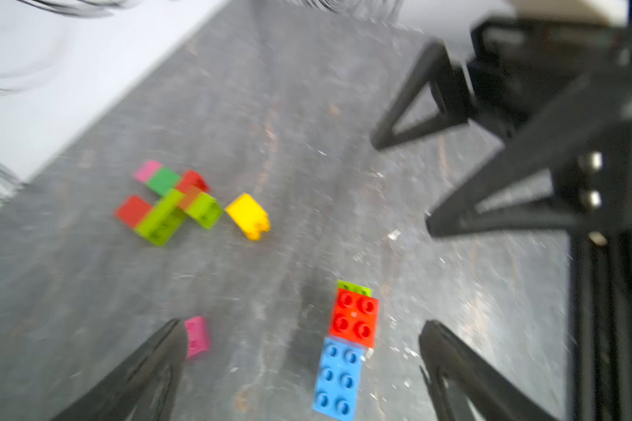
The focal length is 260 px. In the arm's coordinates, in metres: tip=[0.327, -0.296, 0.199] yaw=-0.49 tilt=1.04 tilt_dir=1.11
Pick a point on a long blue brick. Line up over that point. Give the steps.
Long blue brick: at (337, 379)
Going straight down, the gripper lands at: (313, 358)
Gap right in the image: about 0.020 m
Gap up in the image: about -0.016 m
Image right, in the arm's axes = (cos(yaw), sin(yaw)) = (cos(-0.49), sin(-0.49)) = (0.882, -0.471)
Image up, in the arm's axes = (-sin(yaw), cos(yaw)) = (0.471, 0.882)
Move = gap right * image right + gap up * image up = 0.020 * (0.882, -0.471) + (-0.016) * (0.471, 0.882) = (0.010, -0.024) m
Goal = tip + move = (0.327, -0.296) + (0.010, -0.024) = (0.337, -0.320) m
Length of the move = sqrt(0.010^2 + (-0.024)^2) = 0.026 m
Already lined up (within 0.02 m)? 0.026 >= 0.02, so no
